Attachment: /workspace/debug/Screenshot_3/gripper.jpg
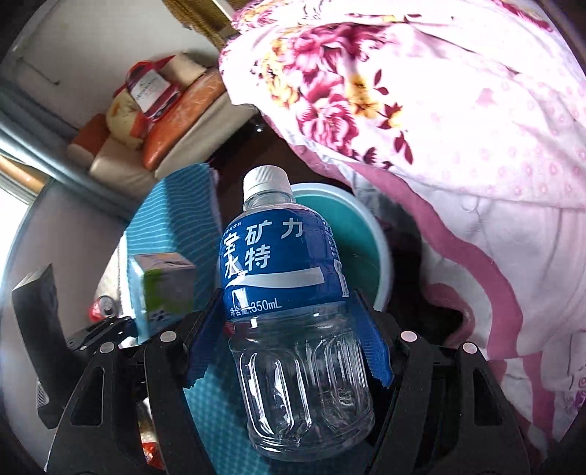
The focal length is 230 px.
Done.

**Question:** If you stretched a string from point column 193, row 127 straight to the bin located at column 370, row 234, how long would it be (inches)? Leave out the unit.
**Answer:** 42

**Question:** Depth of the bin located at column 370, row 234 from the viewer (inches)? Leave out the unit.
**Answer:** 9

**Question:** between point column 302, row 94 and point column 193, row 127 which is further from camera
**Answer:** point column 193, row 127

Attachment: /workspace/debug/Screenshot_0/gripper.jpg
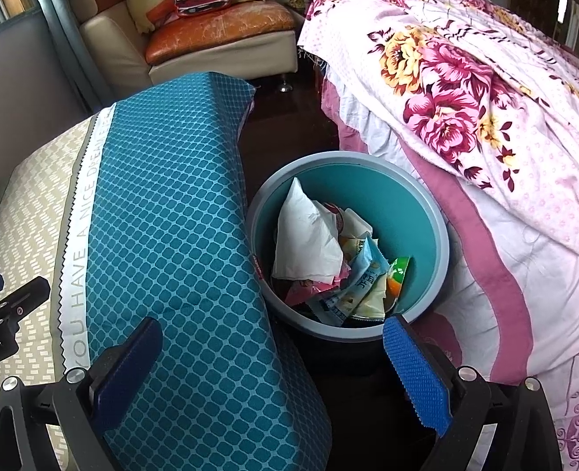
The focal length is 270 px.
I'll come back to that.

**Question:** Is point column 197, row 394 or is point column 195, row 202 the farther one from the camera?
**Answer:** point column 195, row 202

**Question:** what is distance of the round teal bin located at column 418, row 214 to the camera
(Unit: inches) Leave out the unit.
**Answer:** 13

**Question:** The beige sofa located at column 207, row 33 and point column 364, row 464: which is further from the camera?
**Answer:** beige sofa located at column 207, row 33

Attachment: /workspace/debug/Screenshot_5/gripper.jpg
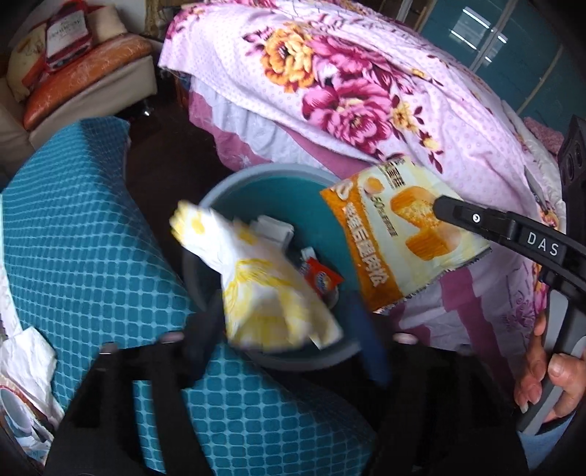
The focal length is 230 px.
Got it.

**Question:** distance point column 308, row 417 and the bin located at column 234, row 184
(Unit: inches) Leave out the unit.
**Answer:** 10

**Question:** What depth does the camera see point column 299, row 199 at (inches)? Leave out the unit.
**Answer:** 13

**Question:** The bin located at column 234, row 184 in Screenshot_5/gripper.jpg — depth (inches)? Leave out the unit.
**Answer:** 10

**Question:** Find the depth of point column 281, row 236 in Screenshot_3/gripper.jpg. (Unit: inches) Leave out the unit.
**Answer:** 4

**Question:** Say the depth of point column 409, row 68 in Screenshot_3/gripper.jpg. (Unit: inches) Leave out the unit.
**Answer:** 4

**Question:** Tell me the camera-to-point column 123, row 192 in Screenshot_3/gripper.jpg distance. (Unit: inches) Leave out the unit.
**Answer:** 38

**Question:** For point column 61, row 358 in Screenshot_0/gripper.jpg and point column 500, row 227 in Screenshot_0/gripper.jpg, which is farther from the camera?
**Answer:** point column 500, row 227 in Screenshot_0/gripper.jpg

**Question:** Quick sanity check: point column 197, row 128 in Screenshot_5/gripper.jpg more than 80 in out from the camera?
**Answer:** No

